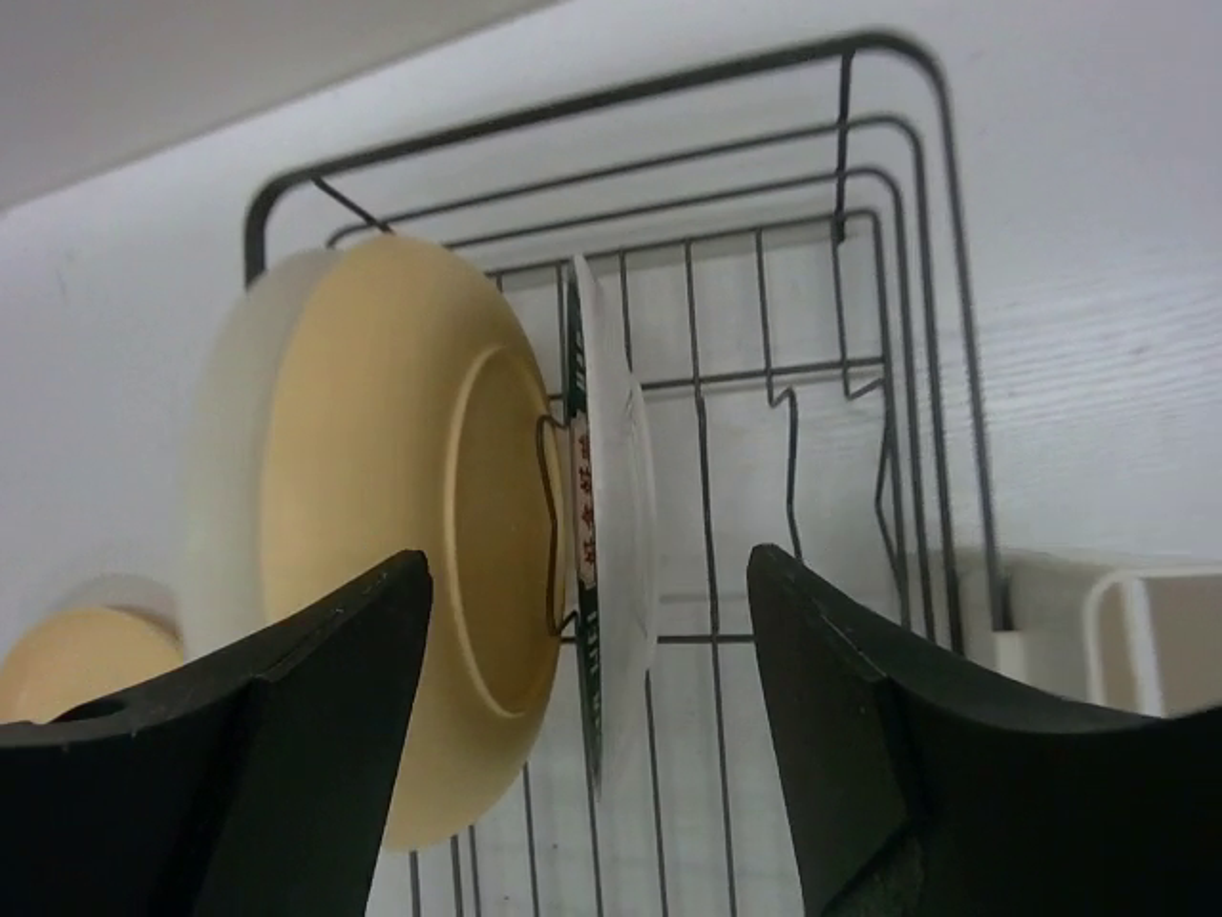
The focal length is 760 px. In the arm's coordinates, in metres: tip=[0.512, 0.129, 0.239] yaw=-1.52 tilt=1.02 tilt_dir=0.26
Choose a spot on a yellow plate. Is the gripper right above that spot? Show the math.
Yellow plate: pixel (409, 400)
Going straight down, the gripper lands at: (749, 551)
Error right in the picture ≈ -0.056 m
Error up in the picture ≈ 0.040 m
Picture right, in the arm's axes = (cos(yaw), sin(yaw)) = (cos(-1.52), sin(-1.52)) = (0.051, -0.999)
Picture up, in the arm's axes = (-sin(yaw), cos(yaw)) = (0.999, 0.051)
Move = error right × picture right + error up × picture up = -0.056 × (0.051, -0.999) + 0.040 × (0.999, 0.051) = (0.037, 0.058) m
Goal = tip + move = (0.512, 0.129) + (0.037, 0.058) = (0.549, 0.187) m
Length of the move = √(0.037² + 0.058²) = 0.069 m
Lined up (within 0.02 m)? 0.069 ≥ 0.02, so no
